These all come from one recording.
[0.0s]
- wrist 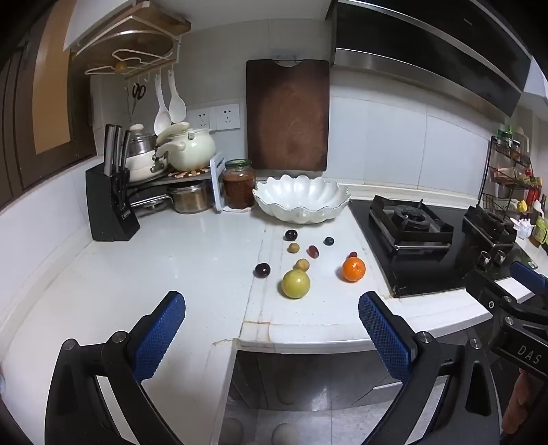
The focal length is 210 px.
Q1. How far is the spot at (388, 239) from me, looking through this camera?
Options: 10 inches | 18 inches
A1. 18 inches

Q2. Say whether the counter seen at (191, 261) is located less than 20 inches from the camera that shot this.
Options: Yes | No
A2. Yes

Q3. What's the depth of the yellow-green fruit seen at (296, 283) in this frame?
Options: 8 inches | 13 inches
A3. 13 inches

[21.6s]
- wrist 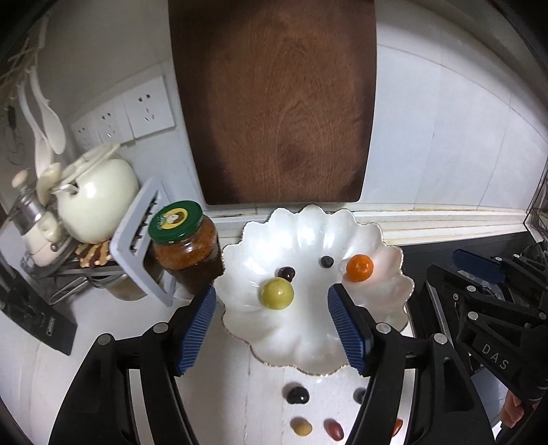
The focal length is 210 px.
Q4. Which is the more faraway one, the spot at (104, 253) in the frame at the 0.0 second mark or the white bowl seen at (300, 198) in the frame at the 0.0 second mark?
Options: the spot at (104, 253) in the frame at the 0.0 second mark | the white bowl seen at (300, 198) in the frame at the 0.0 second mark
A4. the white bowl seen at (300, 198) in the frame at the 0.0 second mark

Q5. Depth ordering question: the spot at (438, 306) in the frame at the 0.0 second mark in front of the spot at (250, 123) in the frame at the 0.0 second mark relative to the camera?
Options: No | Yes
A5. Yes

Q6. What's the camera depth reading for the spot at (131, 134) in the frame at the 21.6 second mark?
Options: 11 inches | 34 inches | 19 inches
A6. 11 inches

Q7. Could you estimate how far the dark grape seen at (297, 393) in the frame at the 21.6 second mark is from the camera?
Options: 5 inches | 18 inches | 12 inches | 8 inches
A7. 8 inches

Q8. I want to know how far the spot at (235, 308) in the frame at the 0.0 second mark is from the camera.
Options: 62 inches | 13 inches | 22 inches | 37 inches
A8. 13 inches

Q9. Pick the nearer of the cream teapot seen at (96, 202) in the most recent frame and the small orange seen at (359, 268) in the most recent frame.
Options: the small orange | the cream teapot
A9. the cream teapot

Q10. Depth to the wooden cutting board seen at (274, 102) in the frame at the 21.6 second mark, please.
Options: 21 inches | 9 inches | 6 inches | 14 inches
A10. 9 inches

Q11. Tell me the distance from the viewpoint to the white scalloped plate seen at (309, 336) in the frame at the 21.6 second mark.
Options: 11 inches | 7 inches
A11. 11 inches

